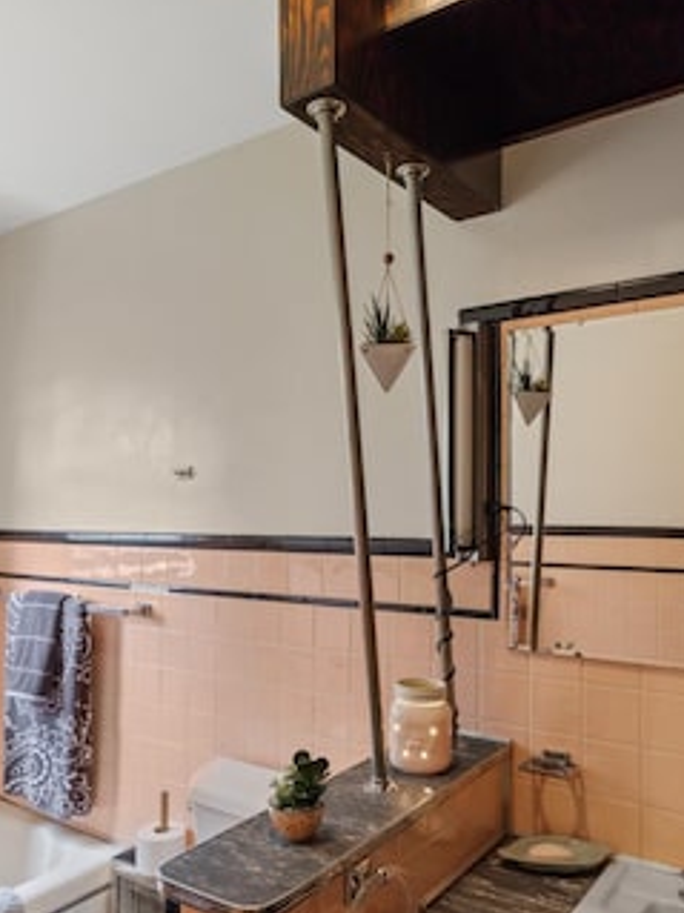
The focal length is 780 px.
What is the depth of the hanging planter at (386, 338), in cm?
152.2
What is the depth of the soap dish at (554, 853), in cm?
151.3
